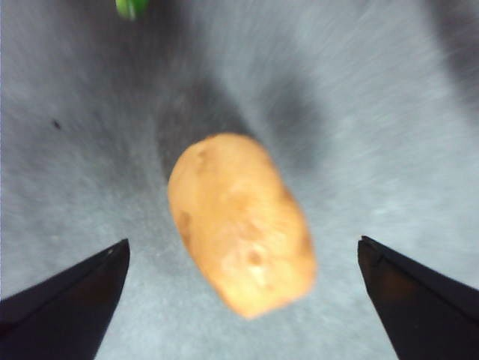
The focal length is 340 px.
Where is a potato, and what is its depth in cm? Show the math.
Location: (240, 221)
Opposite edges: (194, 144), (286, 303)
Size in pixels = √((286 - 194)² + (303 - 144)²) = 184 px
Actual size ≈ 8.4 cm
Depth = focal length × actual size / size in pixels = 340 × 8.4 / 184 = 15.5 cm
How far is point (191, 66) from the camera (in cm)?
19.5
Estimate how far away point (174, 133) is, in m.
0.193
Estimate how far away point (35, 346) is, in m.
0.080
